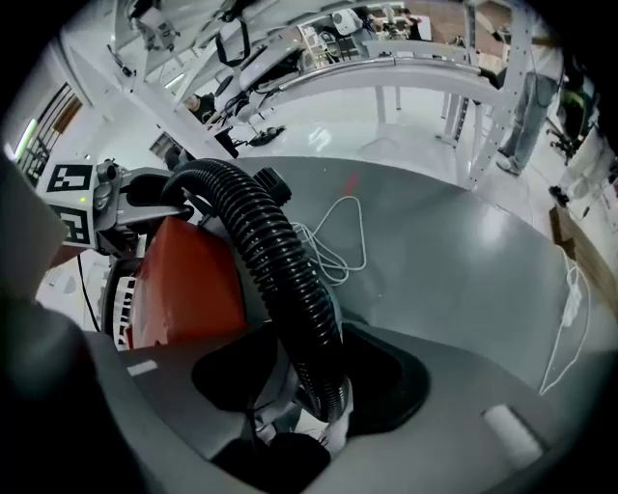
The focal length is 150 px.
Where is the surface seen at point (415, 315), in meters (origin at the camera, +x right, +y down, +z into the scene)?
(0.297, 0.181, 0.337)

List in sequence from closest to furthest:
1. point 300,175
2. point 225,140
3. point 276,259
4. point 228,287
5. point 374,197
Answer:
point 276,259 → point 228,287 → point 374,197 → point 300,175 → point 225,140

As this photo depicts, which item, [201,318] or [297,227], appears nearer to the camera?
[201,318]

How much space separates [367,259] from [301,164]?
60.6 centimetres

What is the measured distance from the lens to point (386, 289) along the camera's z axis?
0.391 metres

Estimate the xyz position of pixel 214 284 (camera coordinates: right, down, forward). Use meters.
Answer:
(-0.073, 0.026, 0.101)

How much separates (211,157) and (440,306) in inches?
79.32

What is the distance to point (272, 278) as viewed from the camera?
68 millimetres

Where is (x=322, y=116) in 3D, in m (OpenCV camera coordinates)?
(0.118, -1.268, 1.093)

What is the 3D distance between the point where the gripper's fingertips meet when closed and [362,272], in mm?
371

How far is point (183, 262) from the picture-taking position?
0.091m

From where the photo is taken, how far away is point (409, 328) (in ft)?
1.085

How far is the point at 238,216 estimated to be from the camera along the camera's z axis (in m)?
0.068

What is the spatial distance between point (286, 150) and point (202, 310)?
1.254m

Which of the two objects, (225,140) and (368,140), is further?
(225,140)

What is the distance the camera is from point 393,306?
369 millimetres

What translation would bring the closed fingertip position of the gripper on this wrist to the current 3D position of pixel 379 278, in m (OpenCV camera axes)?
(0.215, 0.031, 0.305)

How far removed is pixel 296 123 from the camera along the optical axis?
46.63 inches

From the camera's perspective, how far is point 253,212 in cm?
6.9

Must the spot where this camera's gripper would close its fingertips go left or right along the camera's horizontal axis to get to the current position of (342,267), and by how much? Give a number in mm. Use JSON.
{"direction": "right", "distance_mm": 112}

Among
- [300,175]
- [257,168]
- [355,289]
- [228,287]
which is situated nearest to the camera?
[228,287]

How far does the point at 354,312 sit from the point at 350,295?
51 millimetres

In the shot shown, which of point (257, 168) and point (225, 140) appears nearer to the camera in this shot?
point (257, 168)

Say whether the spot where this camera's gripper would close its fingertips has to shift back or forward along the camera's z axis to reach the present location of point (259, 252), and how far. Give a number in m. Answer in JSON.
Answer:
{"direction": "back", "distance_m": 0.040}

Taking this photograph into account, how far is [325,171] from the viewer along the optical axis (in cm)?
64.0

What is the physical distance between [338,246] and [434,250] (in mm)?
311

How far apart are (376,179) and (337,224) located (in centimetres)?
25.2
